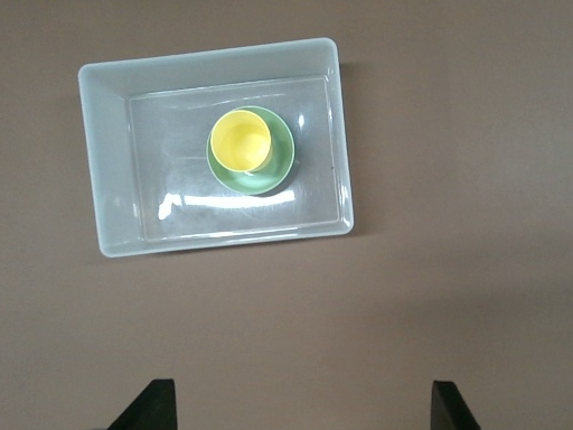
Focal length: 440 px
Needed: the hand-frame displacement taking the fingertips to the cup. Use a full sentence.
Measured from the fingertips in the gripper frame, the cup lies 10.7cm to the left, 15.8cm up and 40.3cm forward.

